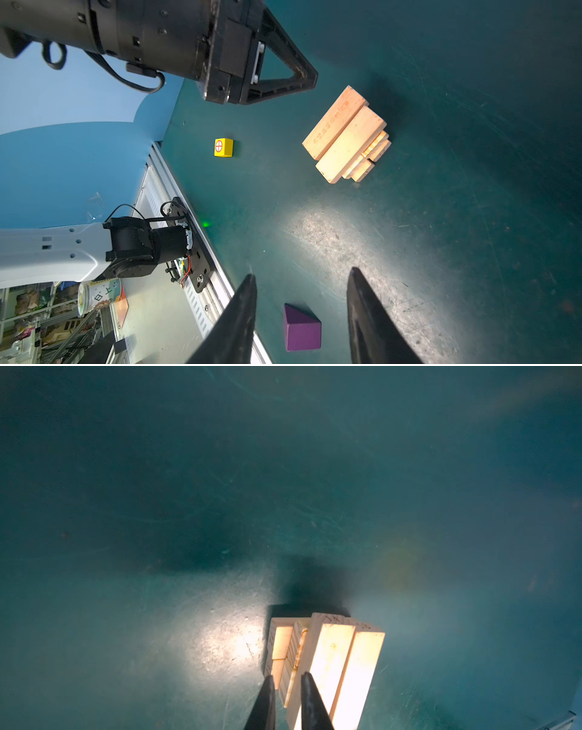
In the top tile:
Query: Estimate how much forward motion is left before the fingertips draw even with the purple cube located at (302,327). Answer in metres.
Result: 0.074
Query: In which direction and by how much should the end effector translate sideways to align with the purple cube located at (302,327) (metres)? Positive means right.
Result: +0.013
